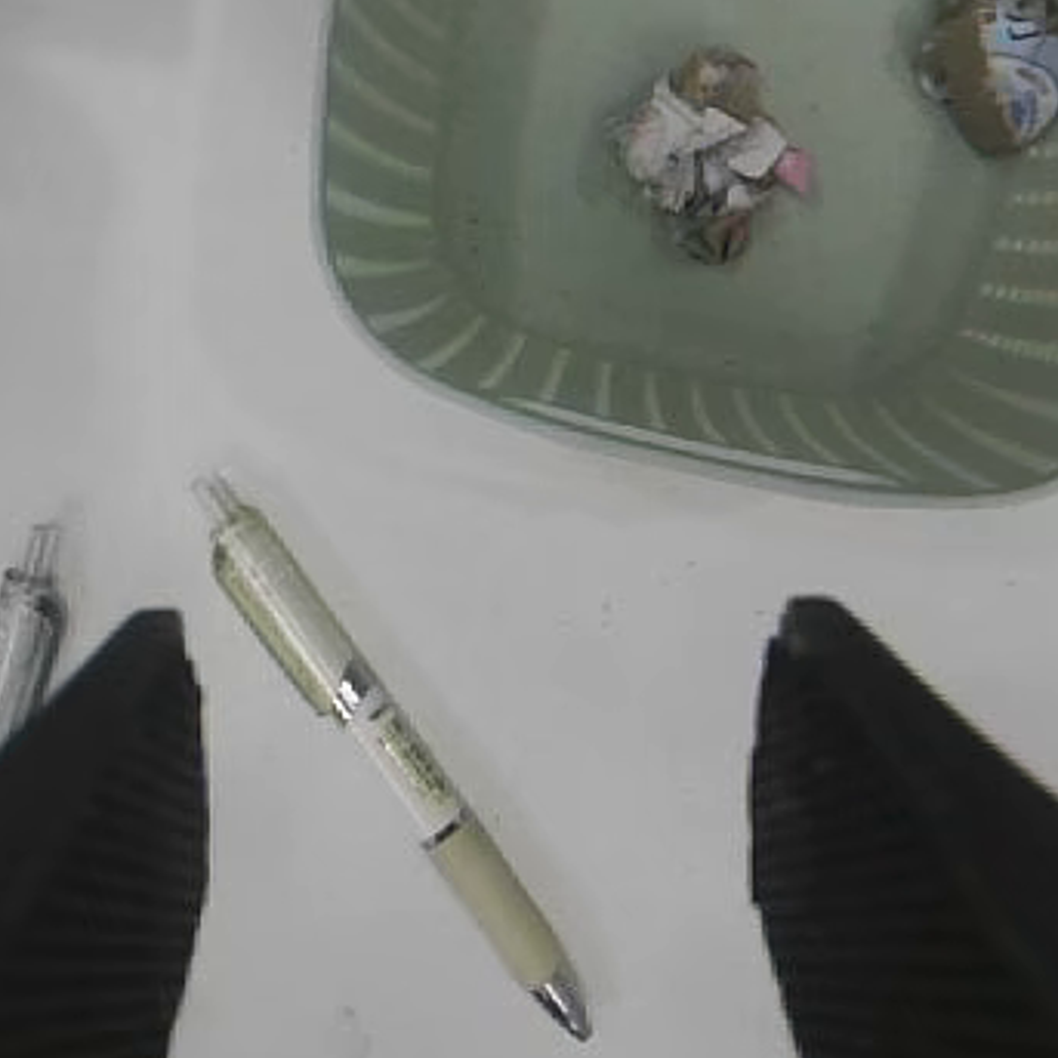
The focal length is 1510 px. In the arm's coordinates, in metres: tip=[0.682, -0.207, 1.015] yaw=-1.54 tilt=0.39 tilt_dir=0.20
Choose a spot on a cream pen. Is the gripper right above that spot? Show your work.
Cream pen: at (390, 763)
Going straight down, the gripper lands at: (516, 403)
Gap right in the image ≈ -0.027 m
Gap up in the image ≈ -0.078 m
Image right, in the arm's axes = (cos(yaw), sin(yaw)) = (cos(-1.54), sin(-1.54)) = (0.031, -1.000)
Image up, in the arm's axes = (-sin(yaw), cos(yaw)) = (1.000, 0.031)
Move = gap right * image right + gap up * image up = -0.027 * (0.031, -1.000) + (-0.078) * (1.000, 0.031) = (-0.079, 0.025) m
Target = tip + move = (0.682, -0.207) + (-0.079, 0.025) = (0.603, -0.182) m
Length of the move = sqrt((-0.079)^2 + 0.025^2) = 0.083 m
Lined up (within 0.02 m)? 0.083 >= 0.02, so no
